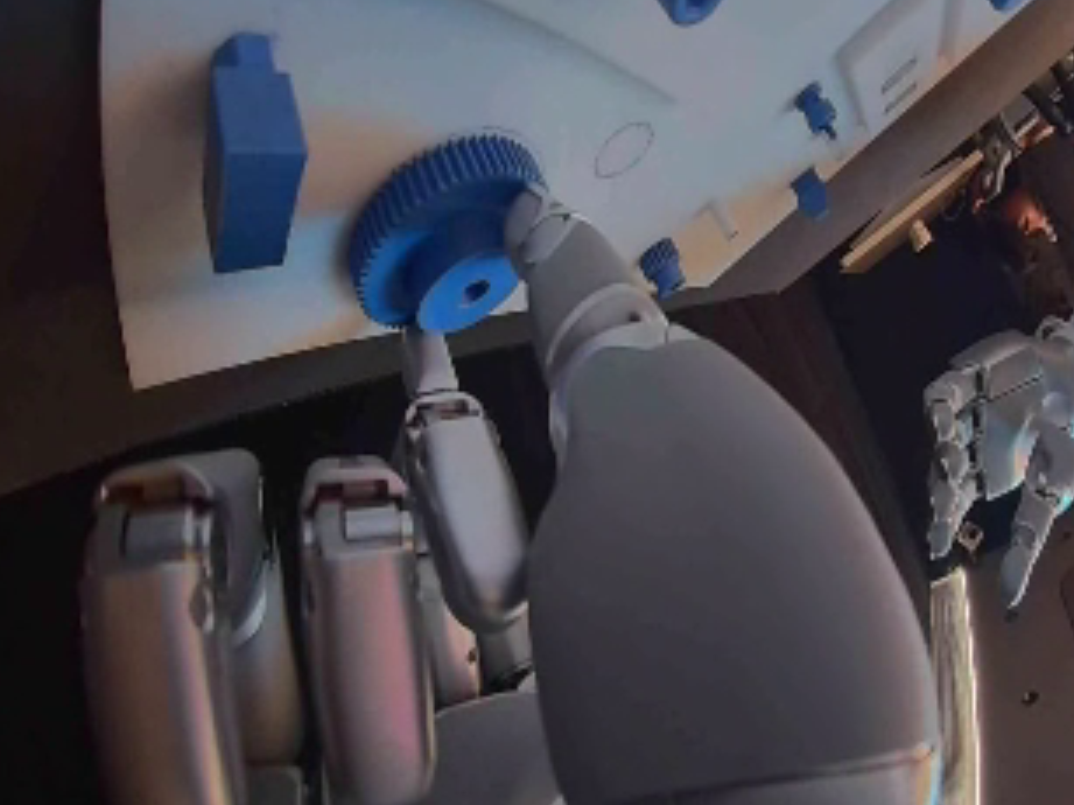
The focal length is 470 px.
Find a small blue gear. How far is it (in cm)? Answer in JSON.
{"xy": [432, 253], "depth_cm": 11.6}
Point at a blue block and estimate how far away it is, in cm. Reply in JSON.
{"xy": [257, 141], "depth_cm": 5.3}
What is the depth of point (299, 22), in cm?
6.1
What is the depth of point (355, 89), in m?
0.080
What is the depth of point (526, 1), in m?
0.078
